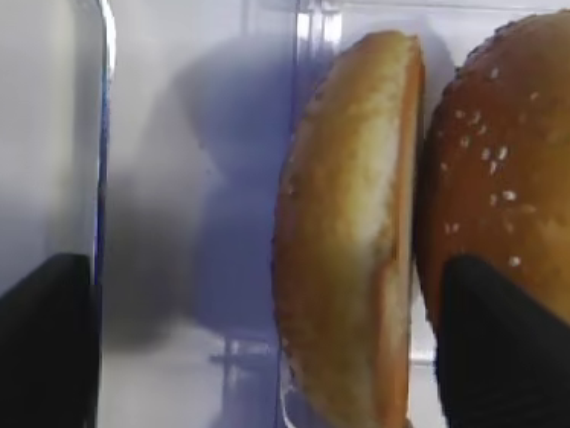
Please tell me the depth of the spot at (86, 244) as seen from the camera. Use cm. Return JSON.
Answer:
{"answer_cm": 23.0}
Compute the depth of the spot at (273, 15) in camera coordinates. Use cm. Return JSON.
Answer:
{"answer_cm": 22.1}
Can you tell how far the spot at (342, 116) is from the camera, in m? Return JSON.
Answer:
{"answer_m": 0.142}
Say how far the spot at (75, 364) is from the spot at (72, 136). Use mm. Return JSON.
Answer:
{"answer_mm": 125}
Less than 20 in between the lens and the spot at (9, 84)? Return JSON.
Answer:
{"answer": true}
